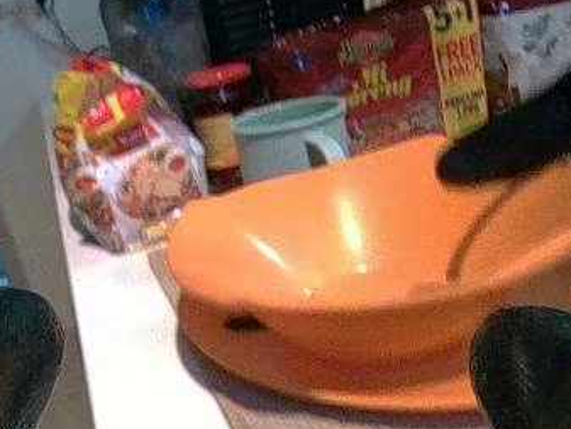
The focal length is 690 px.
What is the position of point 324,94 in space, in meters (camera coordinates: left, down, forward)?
(-0.029, -0.094, 0.559)

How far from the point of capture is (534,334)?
0.090 m

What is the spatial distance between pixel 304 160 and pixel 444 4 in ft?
0.700

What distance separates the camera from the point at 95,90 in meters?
0.517

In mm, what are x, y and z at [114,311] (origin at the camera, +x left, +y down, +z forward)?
(105, 59, 414)

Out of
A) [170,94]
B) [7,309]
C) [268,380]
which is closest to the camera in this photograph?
[7,309]

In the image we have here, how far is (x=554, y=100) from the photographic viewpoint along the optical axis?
258mm

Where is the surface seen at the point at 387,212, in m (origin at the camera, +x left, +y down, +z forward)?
(-0.053, 0.000, 0.375)

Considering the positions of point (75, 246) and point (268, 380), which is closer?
point (268, 380)

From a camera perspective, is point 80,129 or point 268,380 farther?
point 80,129

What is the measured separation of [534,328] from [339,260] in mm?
276

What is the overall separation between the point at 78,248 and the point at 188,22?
0.749 feet

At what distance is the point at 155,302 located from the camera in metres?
0.412

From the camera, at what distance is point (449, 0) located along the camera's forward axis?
0.582 metres

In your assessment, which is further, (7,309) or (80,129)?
(80,129)

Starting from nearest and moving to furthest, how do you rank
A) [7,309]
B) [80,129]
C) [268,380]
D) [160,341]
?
[7,309], [268,380], [160,341], [80,129]

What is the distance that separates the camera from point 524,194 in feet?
1.072

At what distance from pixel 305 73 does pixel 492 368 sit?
18.75 inches

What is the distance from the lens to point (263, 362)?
0.994 ft

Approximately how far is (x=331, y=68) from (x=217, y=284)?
0.311 metres

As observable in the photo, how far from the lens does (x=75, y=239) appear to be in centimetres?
56.9

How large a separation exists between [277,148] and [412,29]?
18.6 centimetres

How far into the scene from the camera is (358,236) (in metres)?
0.373
